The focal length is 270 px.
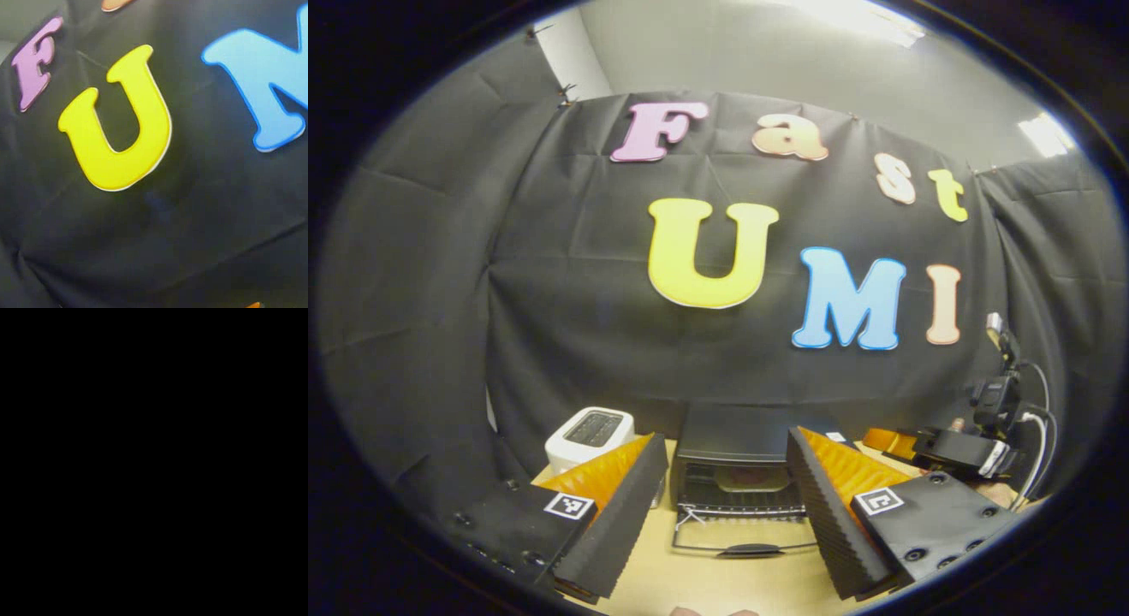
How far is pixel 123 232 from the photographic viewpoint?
1.965 ft

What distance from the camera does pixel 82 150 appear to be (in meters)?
0.631

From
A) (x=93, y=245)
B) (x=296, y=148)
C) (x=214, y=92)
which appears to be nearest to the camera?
(x=296, y=148)

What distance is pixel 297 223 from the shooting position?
451 millimetres

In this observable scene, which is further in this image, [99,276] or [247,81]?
[99,276]

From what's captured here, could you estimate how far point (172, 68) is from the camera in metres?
0.552

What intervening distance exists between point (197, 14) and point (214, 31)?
76 mm

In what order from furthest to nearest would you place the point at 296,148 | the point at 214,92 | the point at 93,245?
the point at 93,245 → the point at 214,92 → the point at 296,148

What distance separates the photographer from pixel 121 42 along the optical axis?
2.027ft

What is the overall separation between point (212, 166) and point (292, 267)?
0.283 metres

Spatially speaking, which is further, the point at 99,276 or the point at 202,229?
the point at 99,276

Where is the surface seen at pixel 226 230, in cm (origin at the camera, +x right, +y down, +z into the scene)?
(15.0, 18.6, 51.8)

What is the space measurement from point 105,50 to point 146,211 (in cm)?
46.9

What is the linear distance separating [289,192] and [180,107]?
30.5cm

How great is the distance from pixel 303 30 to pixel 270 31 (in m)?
0.069

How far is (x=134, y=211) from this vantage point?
59.2cm

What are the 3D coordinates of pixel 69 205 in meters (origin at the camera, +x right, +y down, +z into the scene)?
(-0.230, 0.129, 0.641)

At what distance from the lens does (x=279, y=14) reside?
17.59 inches

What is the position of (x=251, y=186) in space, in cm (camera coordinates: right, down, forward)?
(19.6, 7.5, 48.9)

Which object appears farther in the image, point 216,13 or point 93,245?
point 93,245

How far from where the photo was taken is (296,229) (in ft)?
1.484

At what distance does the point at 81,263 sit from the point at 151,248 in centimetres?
23.4

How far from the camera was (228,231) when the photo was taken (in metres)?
0.515
